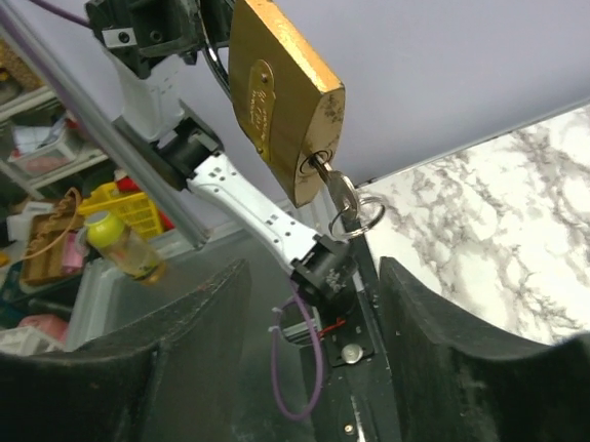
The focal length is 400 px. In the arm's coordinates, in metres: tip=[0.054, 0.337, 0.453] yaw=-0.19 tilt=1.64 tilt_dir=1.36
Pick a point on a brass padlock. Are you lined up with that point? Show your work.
Brass padlock: pixel (285, 92)
Going straight down, the gripper lands: below the image
Offset right in the image ≈ 0.010 m
Offset up in the image ≈ 0.024 m
Image right, in the arm's axes = (cos(yaw), sin(yaw)) = (cos(-0.19), sin(-0.19)) = (0.982, -0.189)
Image up, in the arm's axes = (-sin(yaw), cos(yaw)) = (0.189, 0.982)
Move = offset right · image right + offset up · image up = 0.010 · (0.982, -0.189) + 0.024 · (0.189, 0.982) = (0.014, 0.022) m
Target = tip + move = (0.054, 0.337) + (0.014, 0.022) = (0.068, 0.359) m
Length of the move = √(0.014² + 0.022²) = 0.026 m
Lined up (within 0.02 m)? 0.026 ≥ 0.02, so no
